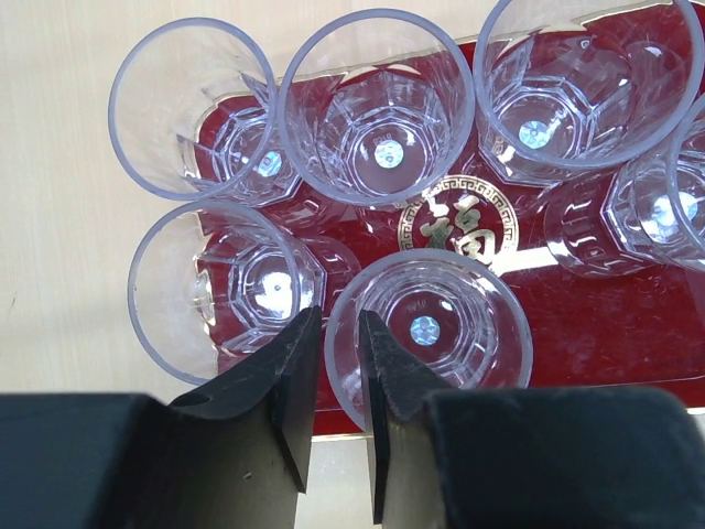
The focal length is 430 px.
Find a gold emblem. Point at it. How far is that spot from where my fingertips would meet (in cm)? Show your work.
Where the fingertips would meet: at (338, 317), depth: about 14.9 cm
Gold emblem: at (464, 204), depth: about 20.0 cm
Forward = object depth - fingertip depth = 20.0 - 14.9 = 5.1 cm
Right of the fingertips: about 5.6 cm
Down from the fingertips: about -4.7 cm
Straight-line distance = sqrt(forward^2 + right^2 + down^2) = sqrt(5.1^2 + 5.6^2 + (-4.7)^2) = 8.9 cm
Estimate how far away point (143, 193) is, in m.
0.23
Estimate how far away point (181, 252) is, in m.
0.18
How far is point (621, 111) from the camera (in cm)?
17.2
